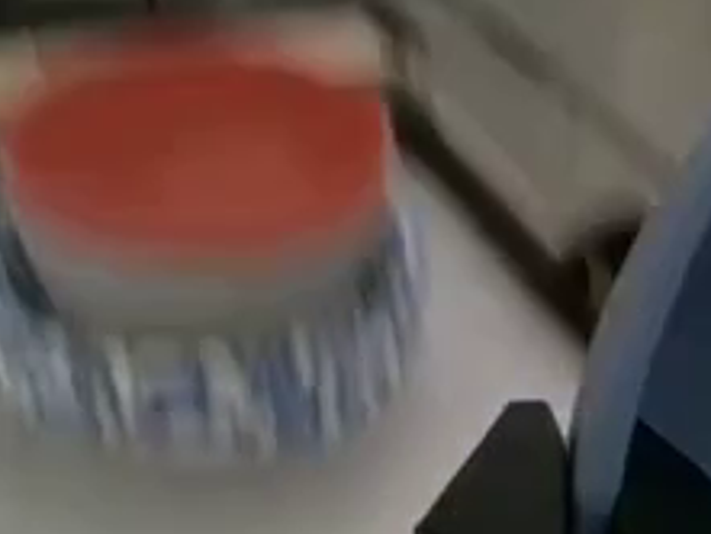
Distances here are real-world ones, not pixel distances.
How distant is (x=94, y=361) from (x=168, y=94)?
12.9 cm

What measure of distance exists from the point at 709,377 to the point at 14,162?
345 mm

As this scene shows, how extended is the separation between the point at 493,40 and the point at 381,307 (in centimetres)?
238.5

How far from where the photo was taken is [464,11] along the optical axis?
9.313ft

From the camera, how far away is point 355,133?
17.64 inches

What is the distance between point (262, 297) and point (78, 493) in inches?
4.52

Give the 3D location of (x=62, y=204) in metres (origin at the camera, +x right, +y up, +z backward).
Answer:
(-0.111, 0.024, -0.409)

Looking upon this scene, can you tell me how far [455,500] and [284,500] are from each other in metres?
0.36

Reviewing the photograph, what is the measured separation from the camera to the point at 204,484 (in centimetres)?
43.6

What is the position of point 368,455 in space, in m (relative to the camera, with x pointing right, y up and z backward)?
(0.007, -0.082, -0.450)

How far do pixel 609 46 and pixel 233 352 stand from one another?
2.55 m

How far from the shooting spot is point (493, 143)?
2249 millimetres

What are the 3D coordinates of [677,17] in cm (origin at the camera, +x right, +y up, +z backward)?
(95.0, 73.3, -297.4)

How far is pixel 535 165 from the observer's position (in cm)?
219.4

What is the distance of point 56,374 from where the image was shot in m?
0.41

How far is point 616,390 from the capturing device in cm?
8.3

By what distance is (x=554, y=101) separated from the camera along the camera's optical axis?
2.46 metres

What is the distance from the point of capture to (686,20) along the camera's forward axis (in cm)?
298.5
